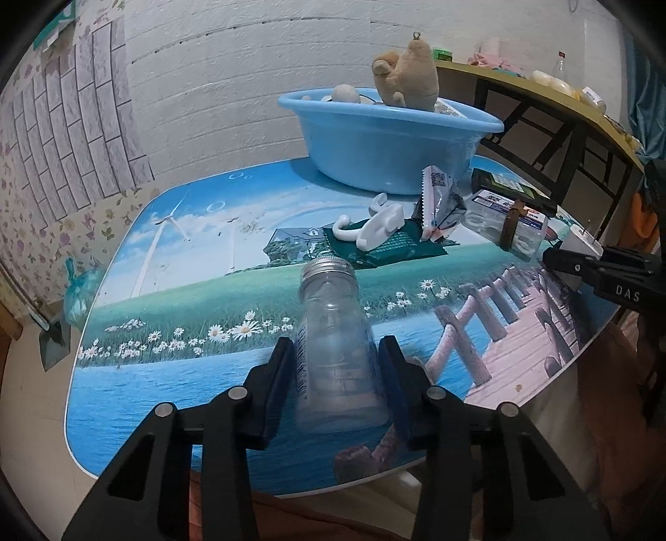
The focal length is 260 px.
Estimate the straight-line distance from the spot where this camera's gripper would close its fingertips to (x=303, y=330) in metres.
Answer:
0.024

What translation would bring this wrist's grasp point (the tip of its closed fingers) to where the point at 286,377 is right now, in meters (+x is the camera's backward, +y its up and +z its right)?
(0.036, -0.004, -0.019)

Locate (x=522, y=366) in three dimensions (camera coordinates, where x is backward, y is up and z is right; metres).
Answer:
(-0.113, -0.052, 0.110)

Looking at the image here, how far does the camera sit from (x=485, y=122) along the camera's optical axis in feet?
0.505

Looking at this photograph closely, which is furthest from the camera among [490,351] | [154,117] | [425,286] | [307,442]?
[154,117]

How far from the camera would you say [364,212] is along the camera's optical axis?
22.0 cm

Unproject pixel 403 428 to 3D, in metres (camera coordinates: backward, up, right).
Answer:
(-0.068, -0.047, 0.021)

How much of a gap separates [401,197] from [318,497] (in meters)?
0.250

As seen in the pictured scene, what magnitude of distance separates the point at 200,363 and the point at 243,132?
0.700m

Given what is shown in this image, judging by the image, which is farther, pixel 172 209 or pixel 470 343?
pixel 172 209

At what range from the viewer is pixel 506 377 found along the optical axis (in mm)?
111

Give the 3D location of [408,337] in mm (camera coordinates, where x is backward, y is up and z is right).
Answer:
(-134, -32, 41)

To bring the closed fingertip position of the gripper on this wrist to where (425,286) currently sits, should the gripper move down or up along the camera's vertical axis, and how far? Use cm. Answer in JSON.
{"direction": "up", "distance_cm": 3.0}

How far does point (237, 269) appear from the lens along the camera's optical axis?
17.5 cm

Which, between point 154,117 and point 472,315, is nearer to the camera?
point 472,315

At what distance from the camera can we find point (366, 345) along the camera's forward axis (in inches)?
4.21

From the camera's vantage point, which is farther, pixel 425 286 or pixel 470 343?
pixel 425 286

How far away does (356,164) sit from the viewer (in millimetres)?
216

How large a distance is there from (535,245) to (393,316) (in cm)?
14.1

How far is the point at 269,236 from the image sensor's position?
0.200m

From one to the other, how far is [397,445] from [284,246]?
0.152 metres

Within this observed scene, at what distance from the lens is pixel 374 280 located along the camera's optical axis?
0.164 metres

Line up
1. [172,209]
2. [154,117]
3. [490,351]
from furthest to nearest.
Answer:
[154,117] > [172,209] > [490,351]

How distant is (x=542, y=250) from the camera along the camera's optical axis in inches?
7.36

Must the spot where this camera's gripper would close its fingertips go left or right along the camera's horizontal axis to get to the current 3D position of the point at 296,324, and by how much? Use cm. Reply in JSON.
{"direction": "left", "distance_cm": 2.1}

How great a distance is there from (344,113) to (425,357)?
0.557 ft

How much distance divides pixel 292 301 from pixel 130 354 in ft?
0.386
